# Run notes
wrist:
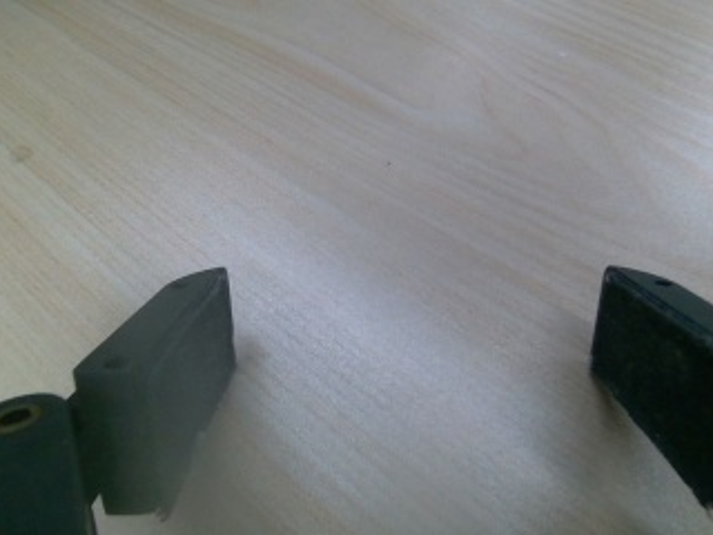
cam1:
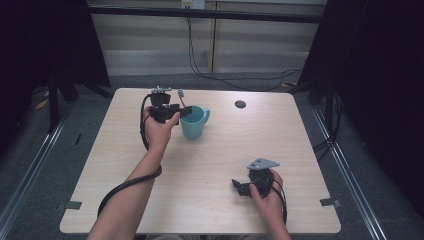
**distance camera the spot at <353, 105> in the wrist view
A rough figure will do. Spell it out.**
Fourteen centimetres

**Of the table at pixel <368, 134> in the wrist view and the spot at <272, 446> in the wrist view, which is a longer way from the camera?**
The table at pixel <368, 134> in the wrist view

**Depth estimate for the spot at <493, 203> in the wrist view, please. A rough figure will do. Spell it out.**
Twelve centimetres

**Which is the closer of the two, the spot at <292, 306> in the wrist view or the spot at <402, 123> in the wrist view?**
The spot at <292, 306> in the wrist view

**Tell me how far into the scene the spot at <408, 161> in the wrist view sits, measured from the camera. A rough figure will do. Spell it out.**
Thirteen centimetres

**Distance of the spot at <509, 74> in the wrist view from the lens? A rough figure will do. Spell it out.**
Fifteen centimetres

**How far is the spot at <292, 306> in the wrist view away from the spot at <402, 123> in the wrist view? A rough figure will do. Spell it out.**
Six centimetres

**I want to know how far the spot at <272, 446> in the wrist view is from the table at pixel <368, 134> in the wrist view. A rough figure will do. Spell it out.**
Nine centimetres

